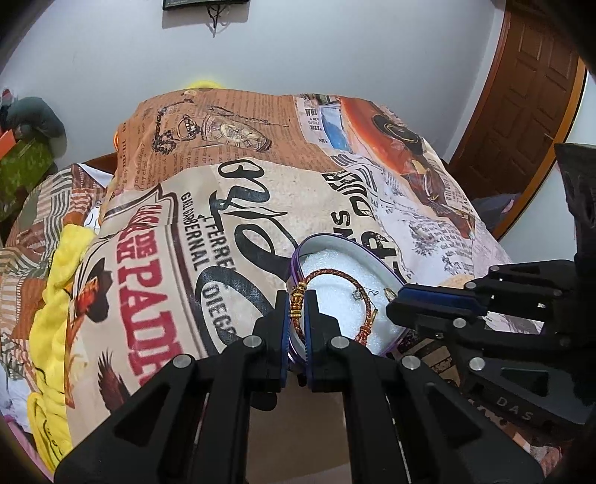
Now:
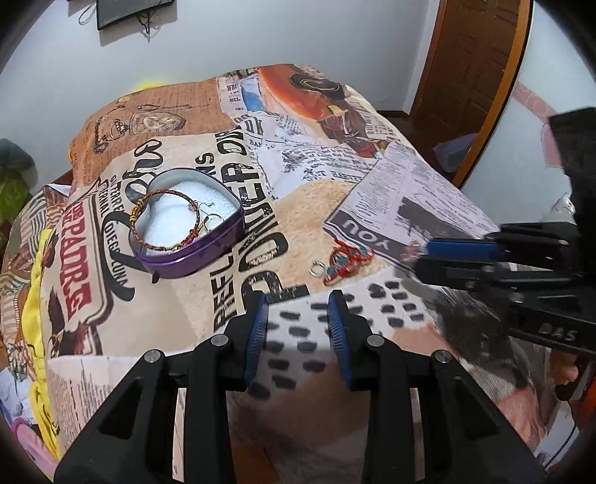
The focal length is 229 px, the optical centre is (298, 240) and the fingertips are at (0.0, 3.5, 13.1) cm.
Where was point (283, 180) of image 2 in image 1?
[422, 265]
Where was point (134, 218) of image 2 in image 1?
[297, 309]
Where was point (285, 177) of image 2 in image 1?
[422, 261]
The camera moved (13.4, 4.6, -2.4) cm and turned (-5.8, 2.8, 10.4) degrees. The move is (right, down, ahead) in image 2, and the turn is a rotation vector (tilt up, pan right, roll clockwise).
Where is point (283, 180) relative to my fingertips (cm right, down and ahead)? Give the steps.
In image 1: (422, 265)
Lens distortion: too large to triangulate
Depth ≈ 24.3 cm
Right of the camera ≈ -1.7 cm
Down from the camera ≈ -6.5 cm
From the fingertips = (right, down, depth) − fingertips = (-1.7, -6.5, 24.3) − (0.0, 3.5, 13.1) = (-1.7, -10.0, 11.2) cm
Between the fingers? no
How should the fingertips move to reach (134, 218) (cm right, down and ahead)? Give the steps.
In image 1: (297, 309)
Lens distortion: too large to triangulate
Depth ≈ 15.1 cm
Right of the camera ≈ -13.4 cm
Down from the camera ≈ -1.7 cm
From the fingertips = (right, down, depth) − fingertips = (-13.4, -1.7, 15.1) − (0.0, 3.5, 13.1) = (-13.4, -5.2, 2.0) cm
Between the fingers? no
